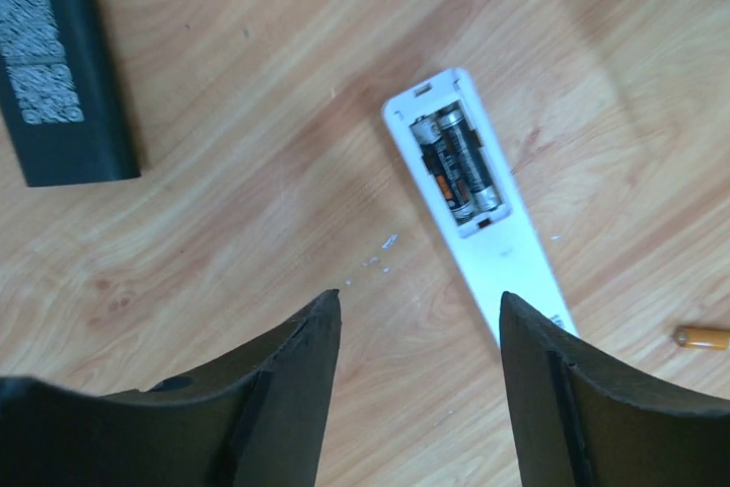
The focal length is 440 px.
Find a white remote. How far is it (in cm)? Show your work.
Pixel: (513, 254)
Endpoints: (442, 236), (520, 197)
Apparent size = √((520 - 442)² + (236 - 197)²) = 87 px
True size ≈ 3.5 cm
Distance = focal length × true size / apparent size = 440 × 3.5 / 87 = 17.7 cm
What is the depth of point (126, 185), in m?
0.177
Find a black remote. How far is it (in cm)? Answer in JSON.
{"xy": [52, 91], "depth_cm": 15.0}
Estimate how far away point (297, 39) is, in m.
0.168
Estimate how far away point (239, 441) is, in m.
0.066
